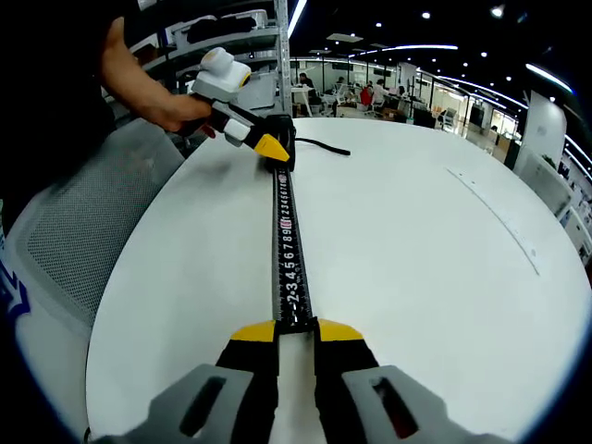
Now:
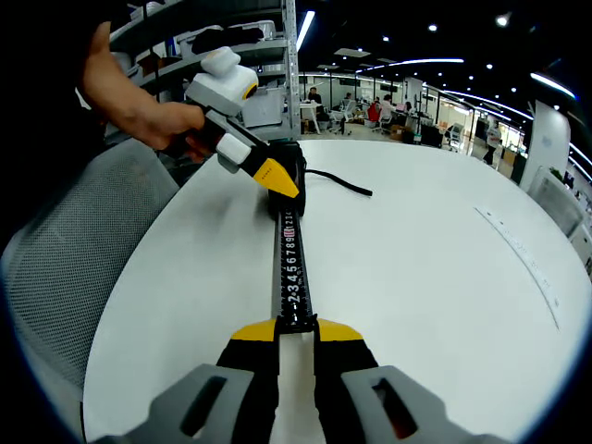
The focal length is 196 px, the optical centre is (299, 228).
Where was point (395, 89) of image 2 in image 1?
[388, 73]
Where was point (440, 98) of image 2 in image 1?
[434, 83]
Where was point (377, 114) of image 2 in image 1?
[370, 97]
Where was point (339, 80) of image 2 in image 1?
[331, 64]
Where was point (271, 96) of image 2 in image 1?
[263, 81]
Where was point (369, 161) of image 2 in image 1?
[353, 133]
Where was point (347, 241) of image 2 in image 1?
[328, 185]
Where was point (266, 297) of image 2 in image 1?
[265, 219]
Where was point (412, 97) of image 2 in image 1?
[405, 82]
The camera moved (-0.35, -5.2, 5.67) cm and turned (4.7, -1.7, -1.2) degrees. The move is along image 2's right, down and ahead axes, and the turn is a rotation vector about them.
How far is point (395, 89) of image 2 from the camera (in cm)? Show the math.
Same point in image 1: (388, 73)
Lens distortion: too large to triangulate
Depth by eye ≈ 439.1 cm
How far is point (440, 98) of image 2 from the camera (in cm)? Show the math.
Same point in image 1: (434, 83)
Lens distortion: too large to triangulate
Depth by eye ≈ 351.6 cm
